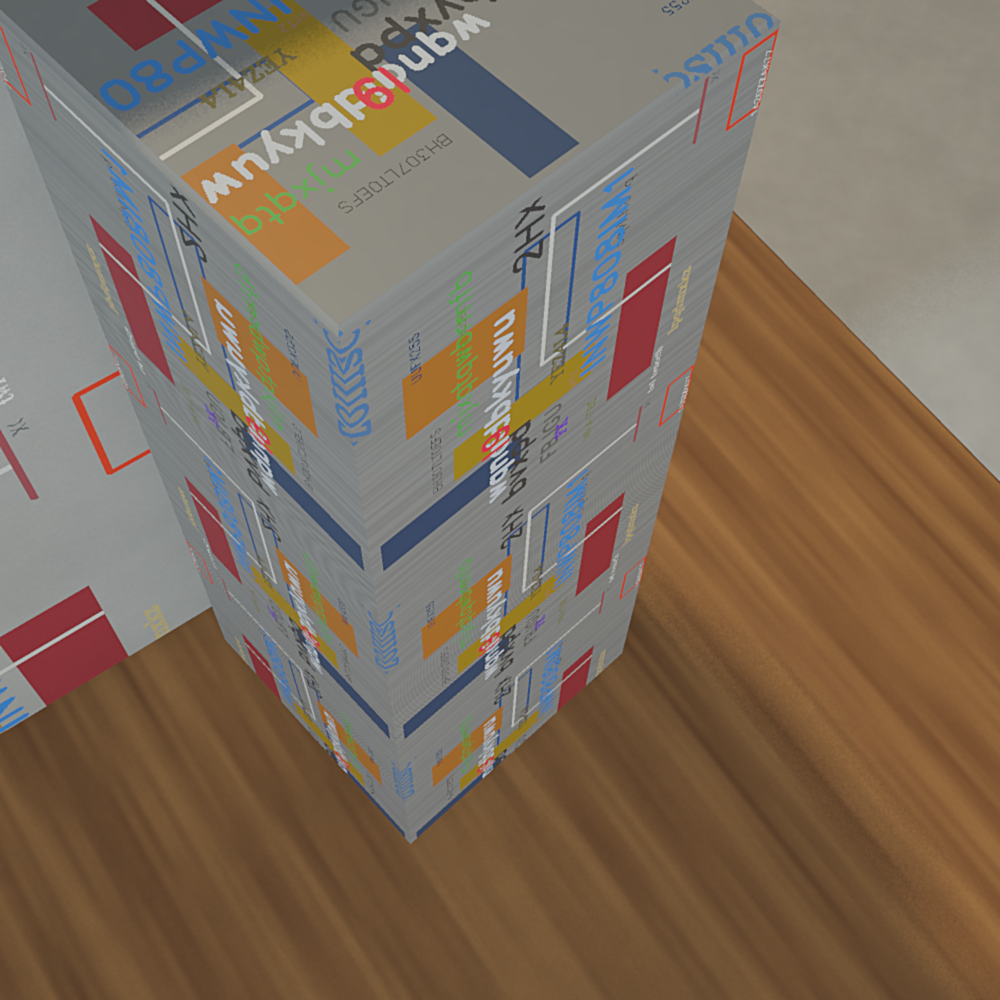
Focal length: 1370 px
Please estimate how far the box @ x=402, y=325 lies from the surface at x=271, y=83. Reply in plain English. About 0.035 m, straight-line.
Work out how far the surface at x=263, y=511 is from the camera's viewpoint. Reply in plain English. Roughly 0.226 m from the viewpoint.
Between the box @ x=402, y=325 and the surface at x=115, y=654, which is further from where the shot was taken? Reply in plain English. I think the surface at x=115, y=654.
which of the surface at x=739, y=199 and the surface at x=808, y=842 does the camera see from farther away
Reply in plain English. the surface at x=739, y=199
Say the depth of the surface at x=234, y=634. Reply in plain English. The surface at x=234, y=634 sits about 0.333 m away.
